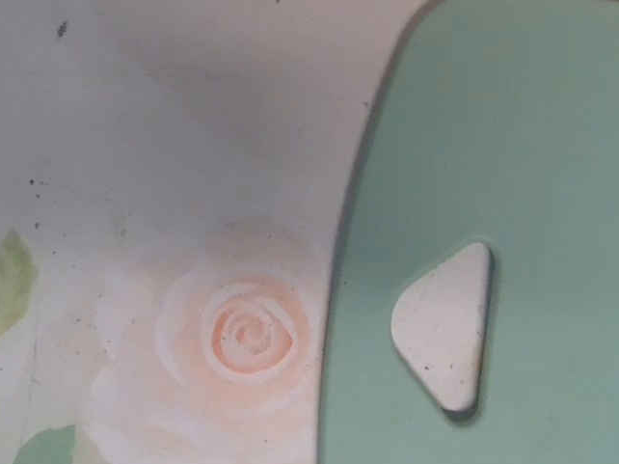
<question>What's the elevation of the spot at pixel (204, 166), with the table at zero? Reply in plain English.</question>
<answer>It's 0.0 cm up.</answer>
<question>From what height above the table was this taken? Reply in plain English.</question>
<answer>It's 22.1 cm up.</answer>
